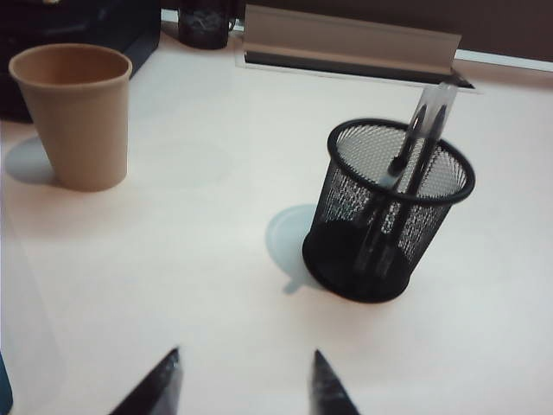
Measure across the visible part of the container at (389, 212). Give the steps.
Physical size: about 7.5 cm
Opposite edges: (319, 197), (438, 226)
Size in pixels = sqrt((438 - 319)^2 + (226 - 197)^2) = 122 px
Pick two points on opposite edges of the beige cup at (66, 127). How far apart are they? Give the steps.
Physical size: about 10.8 cm
Opposite edges: (64, 187), (71, 43)
Size in pixels = sqrt((71 - 64)^2 + (187 - 43)^2) = 144 px
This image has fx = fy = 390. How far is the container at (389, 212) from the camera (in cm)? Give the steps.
Depth = focal length * physical size / size in pixels = 390 * 7.5 / 122 = 24.0 cm
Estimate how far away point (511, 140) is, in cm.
51.5
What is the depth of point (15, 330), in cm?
21.7
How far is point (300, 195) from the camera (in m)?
0.353
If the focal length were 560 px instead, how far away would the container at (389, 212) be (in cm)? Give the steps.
Depth = focal length * physical size / size in pixels = 560 * 7.5 / 122 = 34.4 cm
